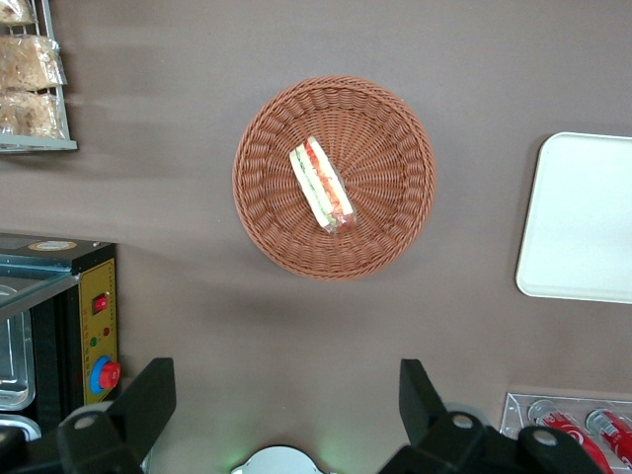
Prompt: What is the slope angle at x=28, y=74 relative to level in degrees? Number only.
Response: 8

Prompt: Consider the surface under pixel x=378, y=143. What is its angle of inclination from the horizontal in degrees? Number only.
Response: 1

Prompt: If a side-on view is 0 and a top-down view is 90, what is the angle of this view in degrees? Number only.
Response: 79

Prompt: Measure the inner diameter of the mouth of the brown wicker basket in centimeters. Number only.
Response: 27

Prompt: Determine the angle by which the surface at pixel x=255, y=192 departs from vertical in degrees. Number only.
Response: 35

